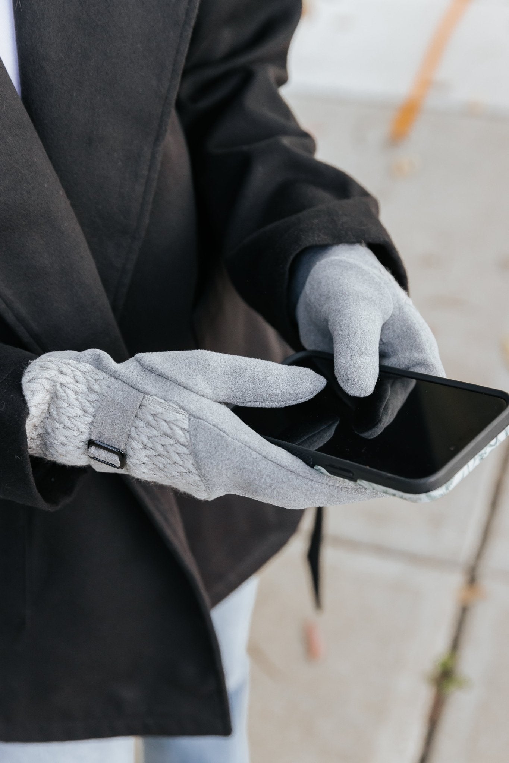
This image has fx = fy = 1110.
The braided knit cuff at pixel 77,420 is how far from the camera? Tell me briefly.
I'd estimate 62.0 centimetres.
What is the true length of the braided knit cuff at pixel 77,420, not its size in pixels? Tell me briefly.
Maybe 11.8 centimetres.
